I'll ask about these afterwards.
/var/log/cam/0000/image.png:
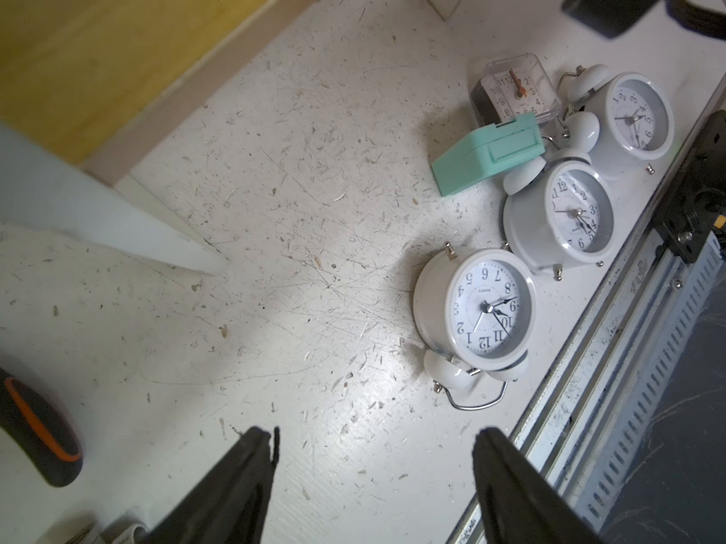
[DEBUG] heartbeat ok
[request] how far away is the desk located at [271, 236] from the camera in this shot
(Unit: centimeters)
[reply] I'd say 21.6cm.
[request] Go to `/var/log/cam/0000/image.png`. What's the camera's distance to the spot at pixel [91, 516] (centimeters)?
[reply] Approximately 18.0cm.
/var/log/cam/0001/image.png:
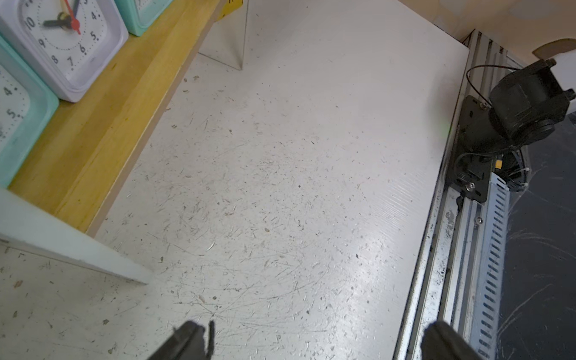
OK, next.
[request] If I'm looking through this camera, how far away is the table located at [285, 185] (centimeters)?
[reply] Roughly 36.7cm.
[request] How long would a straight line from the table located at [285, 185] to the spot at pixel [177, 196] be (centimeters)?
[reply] Best guess: 12.5cm.
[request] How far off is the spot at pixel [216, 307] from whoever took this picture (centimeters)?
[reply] Roughly 30.2cm.
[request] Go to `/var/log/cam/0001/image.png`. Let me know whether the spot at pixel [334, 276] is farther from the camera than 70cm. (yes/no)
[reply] No.
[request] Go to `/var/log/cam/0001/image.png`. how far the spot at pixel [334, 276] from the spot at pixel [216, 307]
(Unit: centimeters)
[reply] roughly 13.4cm
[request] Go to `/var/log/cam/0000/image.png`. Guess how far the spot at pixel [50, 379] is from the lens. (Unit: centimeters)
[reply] The depth is 18.0cm.
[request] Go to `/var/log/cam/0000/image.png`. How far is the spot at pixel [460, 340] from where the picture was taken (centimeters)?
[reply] Its depth is about 20.1cm.
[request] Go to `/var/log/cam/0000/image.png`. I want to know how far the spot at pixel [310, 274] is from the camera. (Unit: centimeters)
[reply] Depth: 22.1cm.
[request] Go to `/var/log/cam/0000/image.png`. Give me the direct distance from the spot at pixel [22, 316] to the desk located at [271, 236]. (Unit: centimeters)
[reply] 14.1cm or so.
